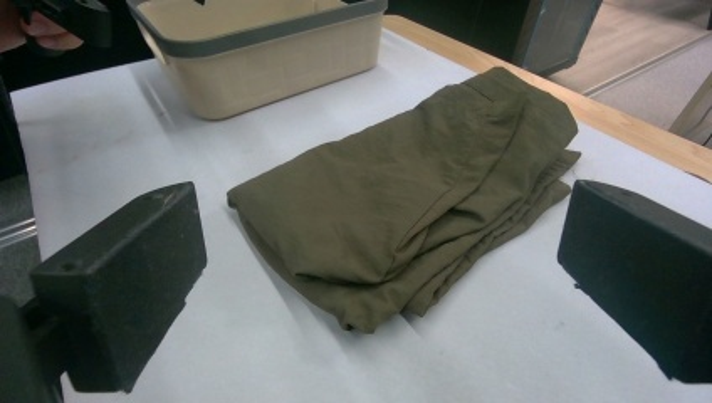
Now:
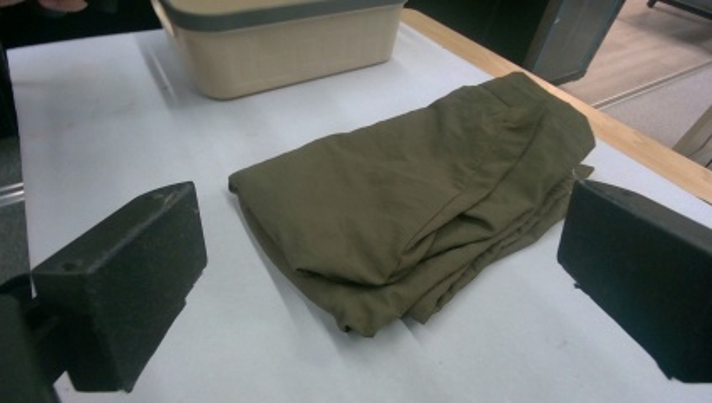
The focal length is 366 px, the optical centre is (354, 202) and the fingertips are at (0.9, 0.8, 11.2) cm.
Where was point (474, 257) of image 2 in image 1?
[467, 249]
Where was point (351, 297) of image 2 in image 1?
[350, 296]
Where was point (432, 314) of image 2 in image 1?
[429, 307]
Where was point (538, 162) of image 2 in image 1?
[523, 151]
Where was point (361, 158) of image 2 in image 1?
[353, 164]
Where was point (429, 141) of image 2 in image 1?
[416, 142]
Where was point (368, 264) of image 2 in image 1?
[364, 264]
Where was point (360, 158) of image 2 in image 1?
[351, 164]
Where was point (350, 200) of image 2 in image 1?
[344, 205]
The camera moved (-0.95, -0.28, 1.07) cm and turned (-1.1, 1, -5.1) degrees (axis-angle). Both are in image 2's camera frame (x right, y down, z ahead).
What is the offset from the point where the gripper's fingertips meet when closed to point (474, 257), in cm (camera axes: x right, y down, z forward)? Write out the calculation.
Same point in image 1: (467, 249)
Lens distortion: small
With the camera's turn undone = (467, 249) rotated by (1.1, -1, 5.1) degrees = (456, 251)
Disparity in x = 456 - 474 = -18 px
Pixels from centre = 456 - 354 = 102 px
Depth = (focal length * move right - pixels from centre * move ahead) / disparity = (366 * (-0.95) - 102 * 1.07) / (-18) = (-347.7 - 109.14) / (-18) = -456.84 / (-18) = 25.4 cm
Right of the camera = (x - centre x) * depth / focal length = (474 - 354) * 25.4 / 366 = 8.3 cm
Down from the camera = (y - centre y) * depth / focal length = (257 - 202) * 25.4 / 366 = 3.8 cm
From the fingertips = (right, down, depth) - fingertips = (8.3, 3.8, 25.4) - (0.9, 0.8, 11.2) = (7.4, 3.0, 14.2) cm
Would closing now pinch that exact spot? no
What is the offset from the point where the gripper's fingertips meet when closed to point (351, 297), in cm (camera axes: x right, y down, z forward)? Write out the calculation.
Same point in image 1: (350, 296)
Lens distortion: small
With the camera's turn undone = (350, 296) rotated by (1.1, -1, 5.1) degrees = (336, 288)
Disparity in x = 336 - 351 = -15 px
Pixels from centre = 336 - 354 = -18 px
Depth = (focal length * move right - pixels from centre * move ahead) / disparity = (366 * (-0.95) - (-18) * 1.07) / (-15) = (-347.7 - (-19.26)) / (-15) = -328.44 / (-15) = 21.9 cm
Right of the camera = (x - centre x) * depth / focal length = (351 - 354) * 21.9 / 366 = -0.2 cm
Down from the camera = (y - centre y) * depth / focal length = (297 - 202) * 21.9 / 366 = 5.7 cm
From the fingertips = (right, down, depth) - fingertips = (-0.2, 5.7, 21.9) - (0.9, 0.8, 11.2) = (-1.1, 4.9, 10.7) cm
Would closing now pinch that exact spot? no
